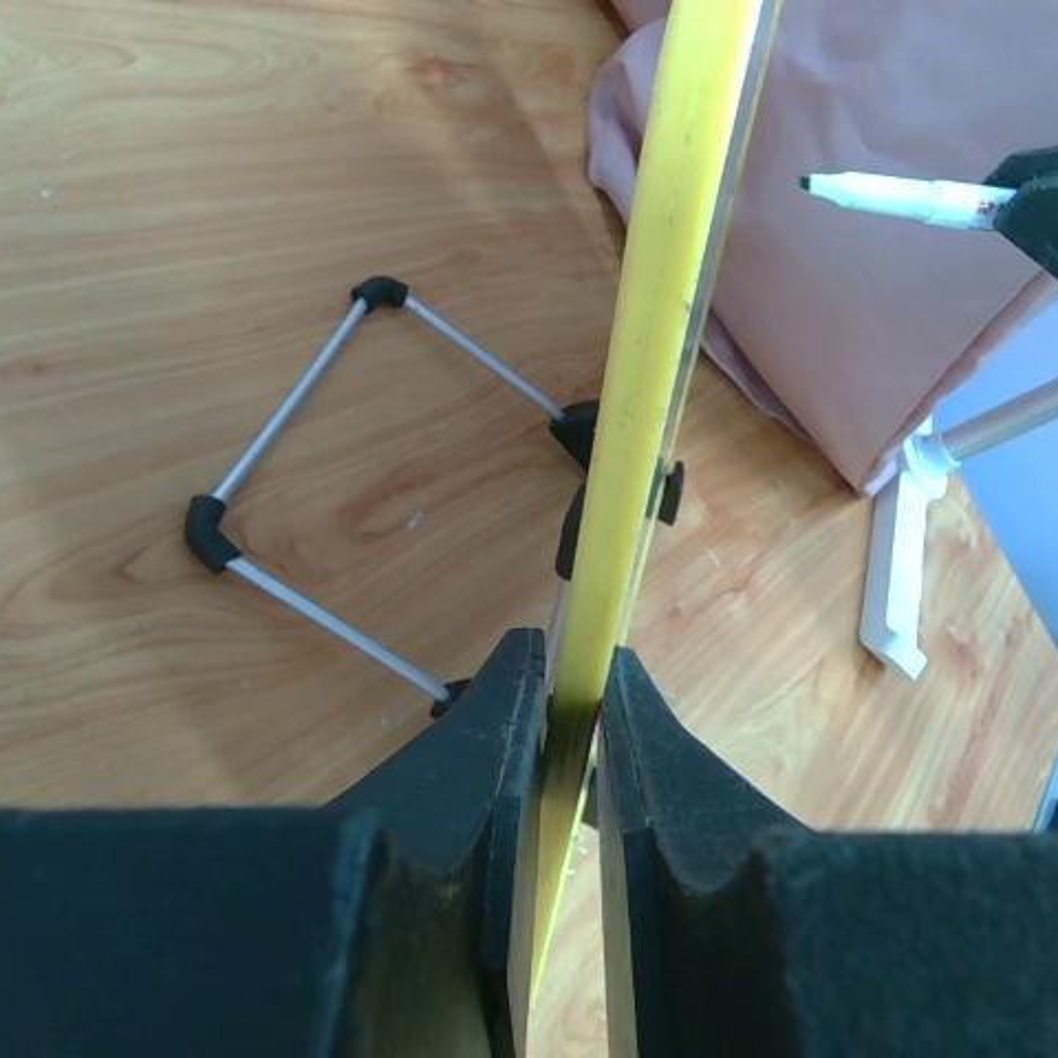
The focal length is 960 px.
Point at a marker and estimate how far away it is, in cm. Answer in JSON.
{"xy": [944, 203], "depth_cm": 21.7}
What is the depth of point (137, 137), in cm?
33.7
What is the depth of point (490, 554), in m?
0.378
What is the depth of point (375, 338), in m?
0.381
